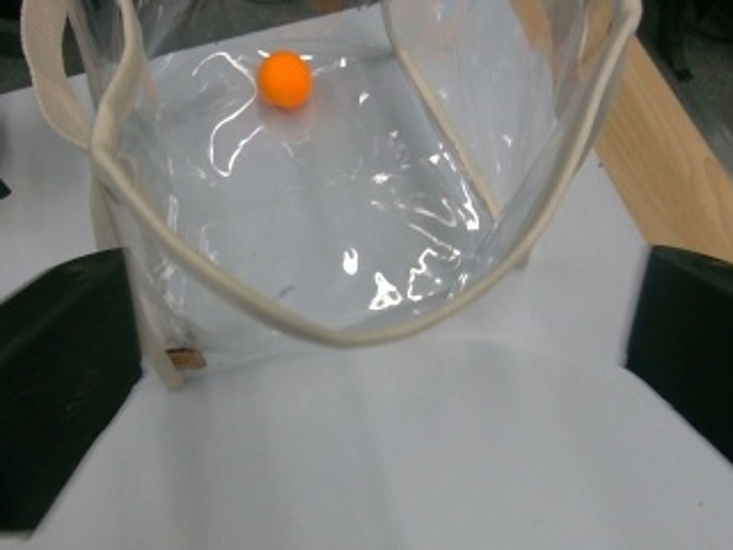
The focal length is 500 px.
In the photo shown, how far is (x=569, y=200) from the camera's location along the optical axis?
35.9 centimetres

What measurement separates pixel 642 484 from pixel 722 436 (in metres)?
0.27

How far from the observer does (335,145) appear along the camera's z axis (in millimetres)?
371

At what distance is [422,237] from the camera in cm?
34.8

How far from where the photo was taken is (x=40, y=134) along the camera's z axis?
0.37 metres

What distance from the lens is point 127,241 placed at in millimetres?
337

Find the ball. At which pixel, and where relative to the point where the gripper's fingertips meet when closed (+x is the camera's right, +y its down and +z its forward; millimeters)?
(285, 81), offset (-64, -147, 246)

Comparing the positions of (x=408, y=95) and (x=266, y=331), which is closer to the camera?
(x=266, y=331)

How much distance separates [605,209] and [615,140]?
0.258ft

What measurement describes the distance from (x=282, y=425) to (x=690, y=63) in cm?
134.9

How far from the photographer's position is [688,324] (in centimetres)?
8.0

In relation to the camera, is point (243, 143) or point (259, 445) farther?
point (243, 143)

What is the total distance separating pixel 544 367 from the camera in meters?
0.32

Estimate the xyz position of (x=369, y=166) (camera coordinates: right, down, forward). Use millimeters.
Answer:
(2, -80, 366)

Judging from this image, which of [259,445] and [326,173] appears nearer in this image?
[259,445]

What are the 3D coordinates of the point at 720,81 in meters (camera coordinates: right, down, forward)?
(0.820, -0.450, 1.179)

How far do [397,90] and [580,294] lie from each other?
7.98 inches

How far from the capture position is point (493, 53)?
1.312ft
